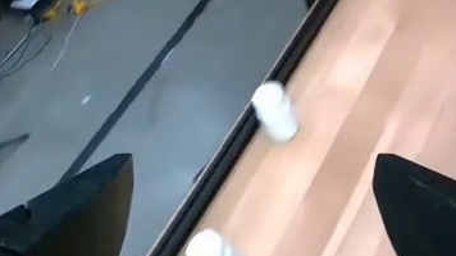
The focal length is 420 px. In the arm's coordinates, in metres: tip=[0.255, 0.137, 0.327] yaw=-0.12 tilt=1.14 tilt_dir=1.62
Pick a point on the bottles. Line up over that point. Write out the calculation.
Bottles: at (274, 109)
Going straight down, the gripper lands: below the picture
Gap right in the picture ≈ -0.029 m
Gap up in the picture ≈ 0.265 m
Picture right, in the arm's axes = (cos(yaw), sin(yaw)) = (cos(-0.12), sin(-0.12)) = (0.993, -0.120)
Picture up, in the arm's axes = (-sin(yaw), cos(yaw)) = (0.120, 0.993)
Move = gap right · picture right + gap up · picture up = -0.029 · (0.993, -0.120) + 0.265 · (0.120, 0.993) = (0.003, 0.267) m
New position = tip + move = (0.255, 0.137) + (0.003, 0.267) = (0.258, 0.404) m
Length of the move = √(0.003² + 0.267²) = 0.267 m
Lined up before moving (within 0.02 m)? 0.267 ≥ 0.02, so no
